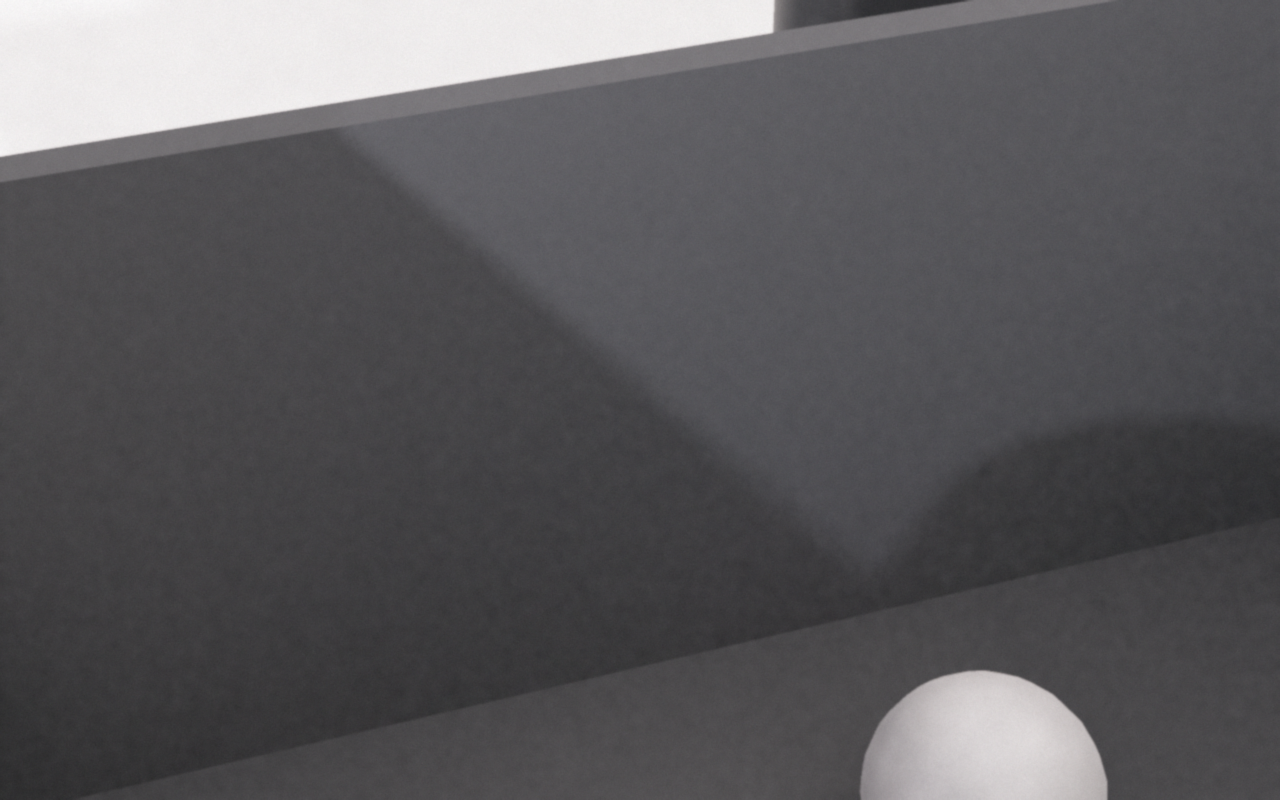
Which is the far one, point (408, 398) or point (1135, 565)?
point (1135, 565)
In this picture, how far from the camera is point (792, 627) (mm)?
555
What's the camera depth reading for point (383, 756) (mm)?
522
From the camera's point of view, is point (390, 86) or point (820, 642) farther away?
point (390, 86)
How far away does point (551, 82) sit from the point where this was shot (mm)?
400
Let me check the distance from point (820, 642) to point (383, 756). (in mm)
144
